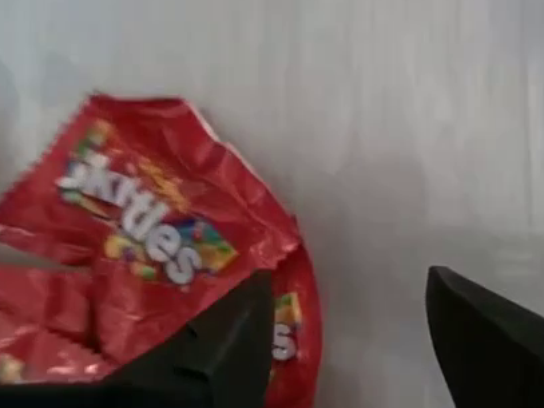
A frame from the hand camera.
> In your own frame, how far and which ways do you need to move to touch the red wrapper @ (142,240) (m)? Round it.
left by 0.06 meters; up by 0.00 meters; forward by 0.03 meters
